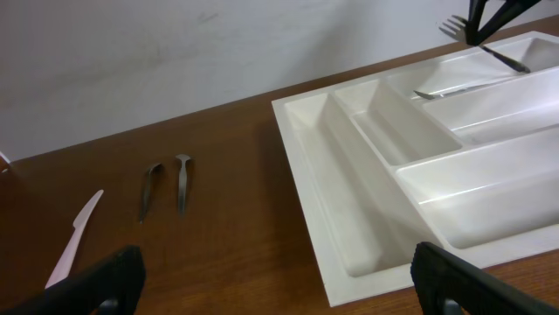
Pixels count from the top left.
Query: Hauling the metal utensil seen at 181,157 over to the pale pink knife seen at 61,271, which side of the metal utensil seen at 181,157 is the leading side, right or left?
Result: left
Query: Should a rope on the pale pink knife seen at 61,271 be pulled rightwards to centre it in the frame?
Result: yes
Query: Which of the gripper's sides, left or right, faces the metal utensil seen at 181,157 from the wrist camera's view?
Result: left
